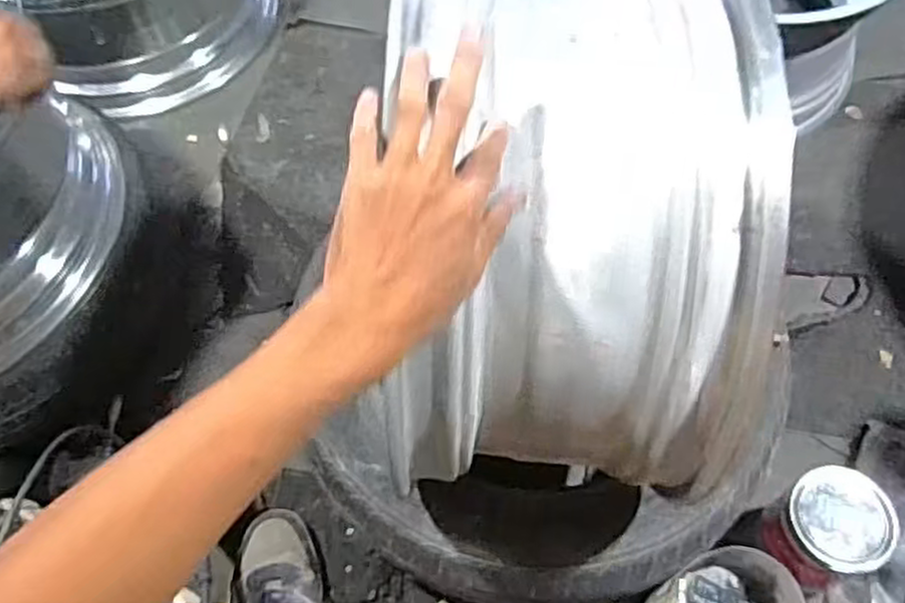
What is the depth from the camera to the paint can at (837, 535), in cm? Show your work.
Opposite edges: (790, 572), (878, 484)
Actual span across the line of sight ≈ 13.1 cm
Span in the image = √((878 − 790)² + (572 − 484)²) = 124 px
Focal length ≈ 740 px
Depth = focal length × actual span ÷ span in the image = 740 × 13.1 ÷ 124 = 78.2 cm
